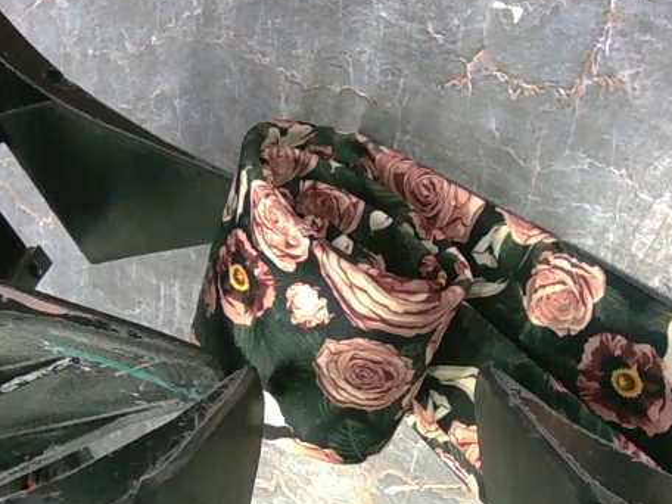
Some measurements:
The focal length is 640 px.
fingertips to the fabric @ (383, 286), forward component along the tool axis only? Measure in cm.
0.7 cm
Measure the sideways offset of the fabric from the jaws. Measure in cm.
right by 0.4 cm
